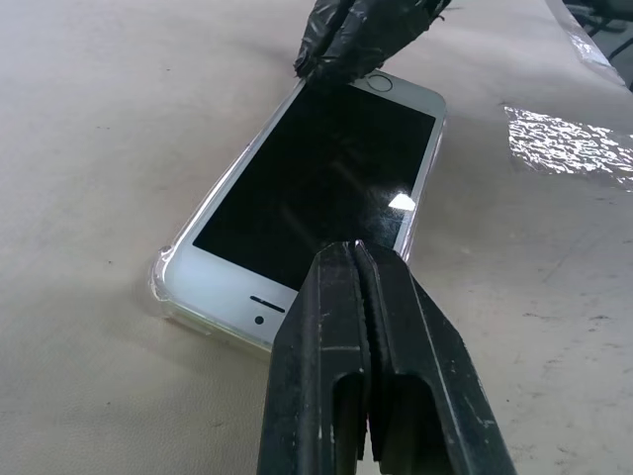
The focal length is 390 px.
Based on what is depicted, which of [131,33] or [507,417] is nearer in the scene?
[507,417]

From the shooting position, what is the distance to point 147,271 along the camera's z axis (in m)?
0.101

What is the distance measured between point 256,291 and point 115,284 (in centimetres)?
3.6

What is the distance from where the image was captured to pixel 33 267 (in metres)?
0.096

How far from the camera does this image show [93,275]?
0.098 metres

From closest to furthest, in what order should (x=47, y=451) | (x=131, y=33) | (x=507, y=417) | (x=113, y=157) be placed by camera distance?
1. (x=47, y=451)
2. (x=507, y=417)
3. (x=113, y=157)
4. (x=131, y=33)

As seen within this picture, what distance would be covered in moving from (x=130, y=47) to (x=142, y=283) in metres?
0.109

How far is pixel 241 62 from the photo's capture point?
159 mm

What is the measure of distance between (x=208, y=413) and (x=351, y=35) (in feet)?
0.404

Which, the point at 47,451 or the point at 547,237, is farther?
the point at 547,237

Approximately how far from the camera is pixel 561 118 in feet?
0.626

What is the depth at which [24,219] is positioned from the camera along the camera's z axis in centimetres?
10.3

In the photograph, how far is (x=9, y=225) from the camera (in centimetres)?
10.1

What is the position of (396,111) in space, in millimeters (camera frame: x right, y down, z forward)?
(31, -49, 150)

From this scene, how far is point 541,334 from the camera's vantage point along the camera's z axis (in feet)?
0.365

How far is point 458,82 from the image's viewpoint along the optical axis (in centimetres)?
19.0

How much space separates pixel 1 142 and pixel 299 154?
0.295ft

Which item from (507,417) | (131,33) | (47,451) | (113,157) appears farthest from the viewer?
(131,33)

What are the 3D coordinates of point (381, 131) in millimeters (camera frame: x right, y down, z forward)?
(24, -40, 143)

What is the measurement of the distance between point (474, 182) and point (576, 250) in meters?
0.042

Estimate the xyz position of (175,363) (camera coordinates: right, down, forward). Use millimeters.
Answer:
(-32, 29, 89)

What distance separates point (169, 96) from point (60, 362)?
0.319 ft
